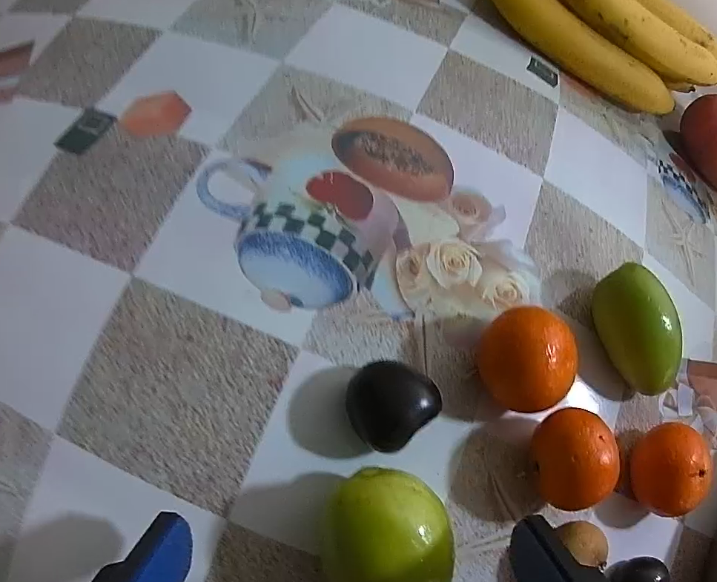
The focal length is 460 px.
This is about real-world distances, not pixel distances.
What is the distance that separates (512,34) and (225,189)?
0.212 m

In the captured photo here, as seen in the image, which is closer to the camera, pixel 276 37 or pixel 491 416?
pixel 491 416

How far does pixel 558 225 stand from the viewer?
0.633 feet

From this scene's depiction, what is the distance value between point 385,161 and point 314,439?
114mm

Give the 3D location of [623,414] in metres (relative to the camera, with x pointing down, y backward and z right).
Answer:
(0.048, -0.168, 0.115)

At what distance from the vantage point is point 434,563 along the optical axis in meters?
0.102

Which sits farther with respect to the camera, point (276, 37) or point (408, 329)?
point (276, 37)

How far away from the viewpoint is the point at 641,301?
153mm

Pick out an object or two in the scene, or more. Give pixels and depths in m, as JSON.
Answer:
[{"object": "dark fruit", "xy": [390, 403], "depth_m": 0.129}, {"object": "oval green fruit", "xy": [637, 329], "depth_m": 0.152}, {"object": "round green fruit", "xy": [388, 548], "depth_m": 0.100}]

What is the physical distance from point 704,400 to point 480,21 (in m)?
0.254

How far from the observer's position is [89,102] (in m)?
0.170

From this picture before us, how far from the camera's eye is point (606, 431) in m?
0.129

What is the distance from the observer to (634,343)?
154 millimetres

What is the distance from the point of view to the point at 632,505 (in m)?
0.155

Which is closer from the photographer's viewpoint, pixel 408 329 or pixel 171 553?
pixel 171 553

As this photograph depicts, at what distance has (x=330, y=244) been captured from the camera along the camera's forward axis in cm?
16.5

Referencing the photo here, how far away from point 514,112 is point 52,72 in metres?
0.232

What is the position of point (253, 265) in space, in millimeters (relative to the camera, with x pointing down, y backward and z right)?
(-10, -157, -36)
